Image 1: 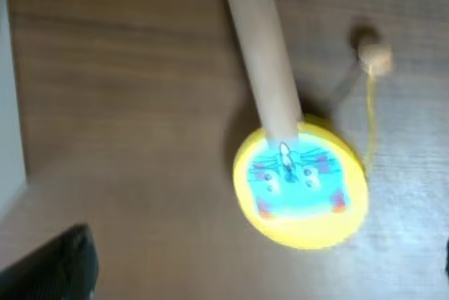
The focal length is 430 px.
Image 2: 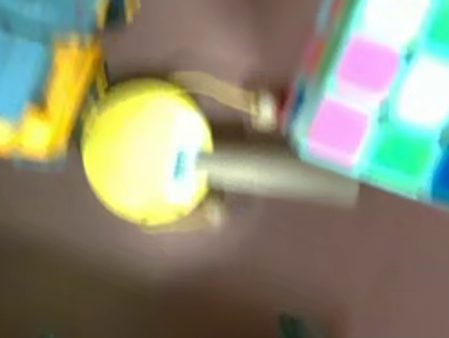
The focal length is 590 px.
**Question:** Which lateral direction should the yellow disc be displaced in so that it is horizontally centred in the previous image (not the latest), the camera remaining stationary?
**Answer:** left

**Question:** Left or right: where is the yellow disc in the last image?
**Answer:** left

